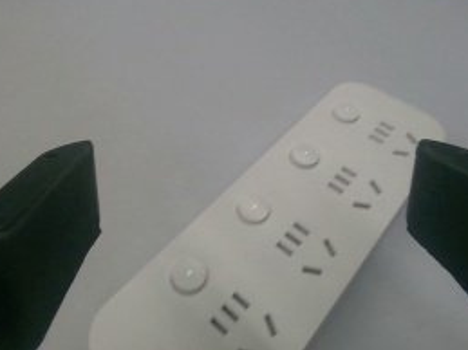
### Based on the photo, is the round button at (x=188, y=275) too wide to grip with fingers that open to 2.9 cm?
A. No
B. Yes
A. No

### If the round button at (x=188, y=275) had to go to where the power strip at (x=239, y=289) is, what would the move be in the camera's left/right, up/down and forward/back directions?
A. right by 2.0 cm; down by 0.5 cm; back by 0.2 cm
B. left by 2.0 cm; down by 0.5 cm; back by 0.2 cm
A. right by 2.0 cm; down by 0.5 cm; back by 0.2 cm

